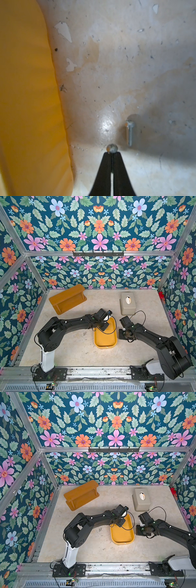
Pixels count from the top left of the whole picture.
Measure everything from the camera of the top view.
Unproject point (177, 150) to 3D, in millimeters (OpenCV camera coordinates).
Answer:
(69, 43, 90)

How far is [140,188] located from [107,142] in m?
0.055

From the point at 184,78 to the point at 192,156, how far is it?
2.46 inches

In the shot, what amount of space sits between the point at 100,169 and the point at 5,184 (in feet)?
0.171

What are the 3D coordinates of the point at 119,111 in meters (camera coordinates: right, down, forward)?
(0.020, 0.011, 0.099)

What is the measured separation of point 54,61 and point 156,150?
0.402 feet

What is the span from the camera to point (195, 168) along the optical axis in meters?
0.089

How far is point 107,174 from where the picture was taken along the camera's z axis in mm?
71

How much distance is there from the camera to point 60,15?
98 mm

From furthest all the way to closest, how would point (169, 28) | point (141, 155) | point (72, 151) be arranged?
point (72, 151) > point (141, 155) > point (169, 28)

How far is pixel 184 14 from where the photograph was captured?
70mm

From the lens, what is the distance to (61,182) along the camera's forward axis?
10.8 cm

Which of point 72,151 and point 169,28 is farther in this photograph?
point 72,151

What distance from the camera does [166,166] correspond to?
0.316 feet

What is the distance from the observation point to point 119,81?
9.4 cm

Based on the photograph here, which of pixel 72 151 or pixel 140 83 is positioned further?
pixel 72 151

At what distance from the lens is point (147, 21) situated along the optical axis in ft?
0.257
